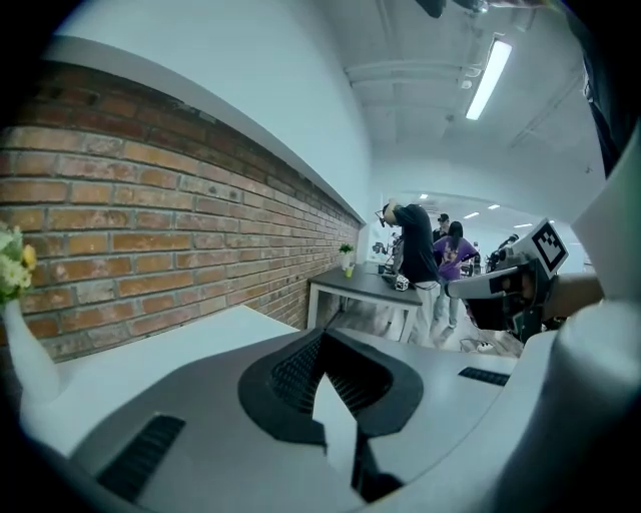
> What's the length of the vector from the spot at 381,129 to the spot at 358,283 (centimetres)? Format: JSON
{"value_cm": 263.7}
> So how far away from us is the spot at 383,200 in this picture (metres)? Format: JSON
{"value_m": 2.556}
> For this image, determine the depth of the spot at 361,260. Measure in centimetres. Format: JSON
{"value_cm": 263.4}
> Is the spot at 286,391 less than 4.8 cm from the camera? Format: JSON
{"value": false}
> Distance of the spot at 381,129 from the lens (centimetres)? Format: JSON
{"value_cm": 204.0}
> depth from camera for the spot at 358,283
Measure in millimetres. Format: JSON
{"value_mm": 1126}
